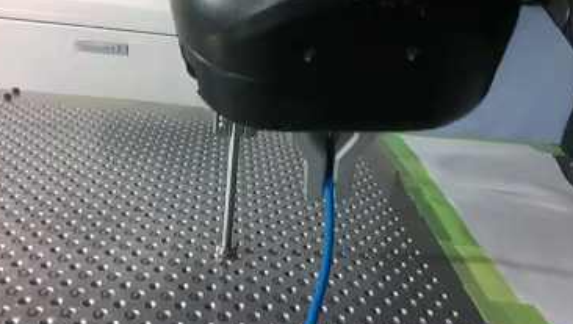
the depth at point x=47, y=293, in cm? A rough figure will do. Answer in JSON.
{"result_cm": 33}
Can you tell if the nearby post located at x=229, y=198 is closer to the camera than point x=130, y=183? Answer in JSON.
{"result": true}
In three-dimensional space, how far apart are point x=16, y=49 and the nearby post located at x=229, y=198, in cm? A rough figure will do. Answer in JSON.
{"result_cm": 99}
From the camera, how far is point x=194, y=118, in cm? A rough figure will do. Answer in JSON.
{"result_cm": 69}
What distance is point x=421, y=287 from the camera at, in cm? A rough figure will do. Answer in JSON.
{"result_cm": 38}
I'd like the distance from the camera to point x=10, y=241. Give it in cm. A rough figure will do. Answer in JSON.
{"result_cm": 37}
